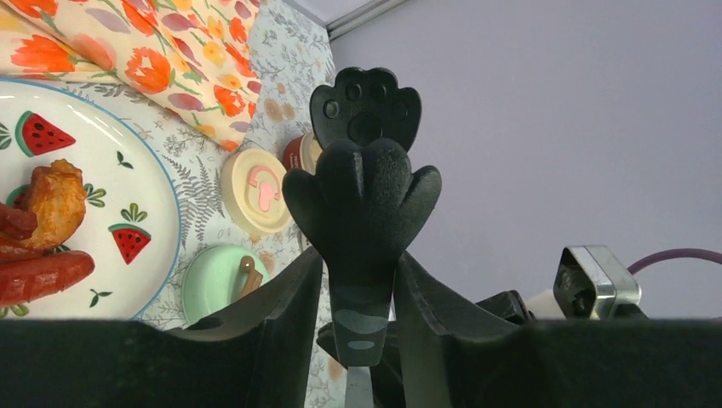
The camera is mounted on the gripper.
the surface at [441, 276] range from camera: 78 centimeters
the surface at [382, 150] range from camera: 11 centimeters
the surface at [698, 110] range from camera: 58 centimeters
